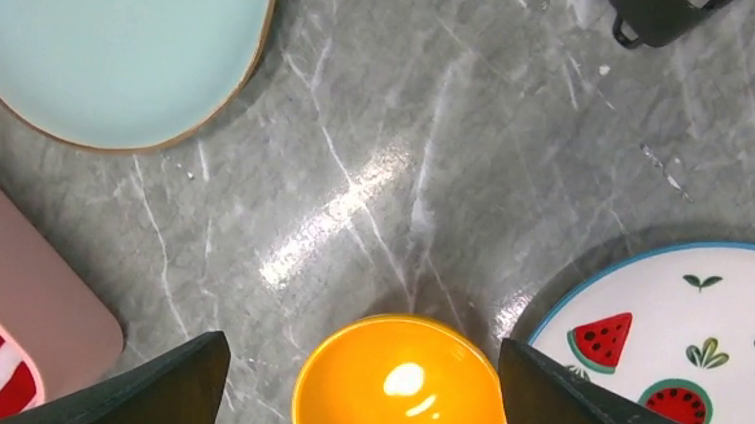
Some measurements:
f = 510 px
Operator: quick check: the orange bowl located at <400, 416> to the left of gripper?
Robot: No
Operator: do the fingertips overshoot the orange bowl located at <400, 416> when the gripper goes 3 cm forward?
Robot: No
